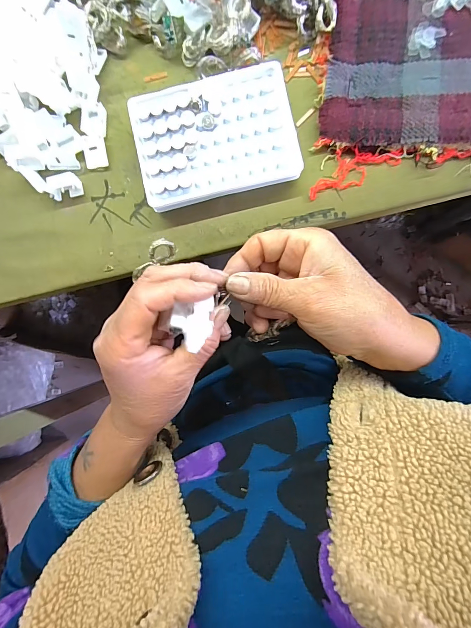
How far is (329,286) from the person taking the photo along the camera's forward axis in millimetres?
191

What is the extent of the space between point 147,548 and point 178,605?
0.048m

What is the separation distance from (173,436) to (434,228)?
3.186 feet

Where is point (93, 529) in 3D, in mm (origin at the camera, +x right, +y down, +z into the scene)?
(-99, 150, 218)

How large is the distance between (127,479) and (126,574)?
7.1cm

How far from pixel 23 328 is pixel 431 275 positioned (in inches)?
50.95

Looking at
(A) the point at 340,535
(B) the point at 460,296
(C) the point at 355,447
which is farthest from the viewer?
(B) the point at 460,296

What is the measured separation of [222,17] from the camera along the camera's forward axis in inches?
10.26

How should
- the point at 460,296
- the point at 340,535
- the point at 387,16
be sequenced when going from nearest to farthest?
the point at 340,535 < the point at 387,16 < the point at 460,296

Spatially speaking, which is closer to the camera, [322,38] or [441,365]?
[441,365]

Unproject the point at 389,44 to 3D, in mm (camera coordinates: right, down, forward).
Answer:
(125, -219, 254)

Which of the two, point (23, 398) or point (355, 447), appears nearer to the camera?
point (355, 447)

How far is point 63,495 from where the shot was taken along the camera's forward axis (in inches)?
9.72

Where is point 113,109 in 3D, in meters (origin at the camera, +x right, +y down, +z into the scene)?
(-0.111, -0.186, 0.284)

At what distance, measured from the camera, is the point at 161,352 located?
0.678ft

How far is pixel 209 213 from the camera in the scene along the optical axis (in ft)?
0.924

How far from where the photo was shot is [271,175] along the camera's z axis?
0.261m

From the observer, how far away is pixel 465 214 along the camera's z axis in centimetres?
82.7

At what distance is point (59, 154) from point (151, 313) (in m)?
0.206

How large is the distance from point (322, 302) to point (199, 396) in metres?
0.216

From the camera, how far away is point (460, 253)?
0.927 metres

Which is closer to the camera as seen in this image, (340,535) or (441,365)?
(340,535)

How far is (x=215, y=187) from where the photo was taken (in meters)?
0.262
